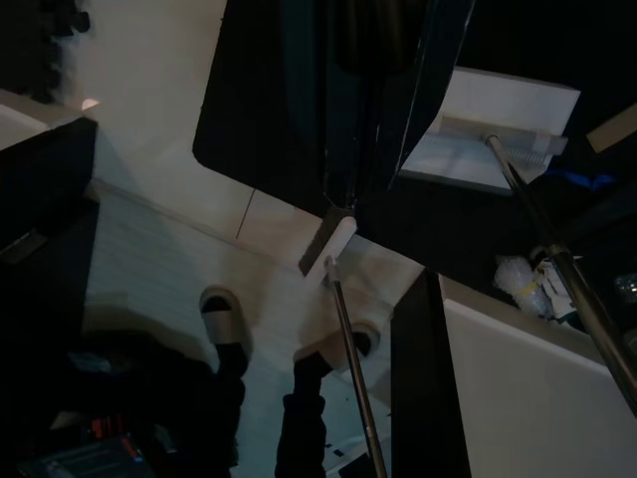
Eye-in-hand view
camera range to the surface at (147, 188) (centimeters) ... 88.0
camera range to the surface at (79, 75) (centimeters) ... 77.0
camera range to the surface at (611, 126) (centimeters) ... 64.2
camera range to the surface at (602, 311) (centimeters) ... 27.5
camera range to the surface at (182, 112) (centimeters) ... 76.9
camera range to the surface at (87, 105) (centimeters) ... 80.0
